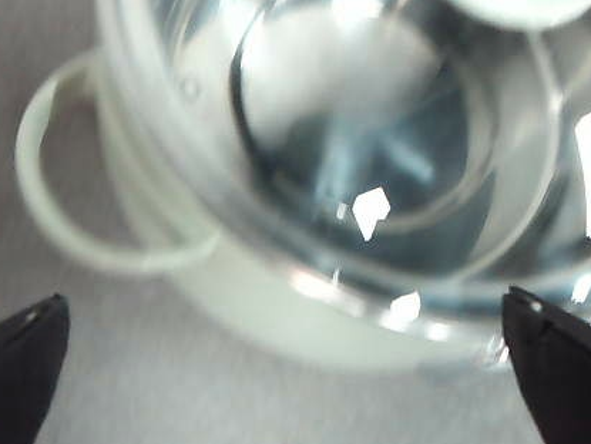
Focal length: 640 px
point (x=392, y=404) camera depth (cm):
32.0
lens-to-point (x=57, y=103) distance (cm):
20.5
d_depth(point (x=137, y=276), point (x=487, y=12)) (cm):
13.0
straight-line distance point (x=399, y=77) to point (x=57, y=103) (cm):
20.6
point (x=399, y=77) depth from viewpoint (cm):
35.5
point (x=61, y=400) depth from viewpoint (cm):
29.0
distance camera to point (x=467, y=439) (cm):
32.4
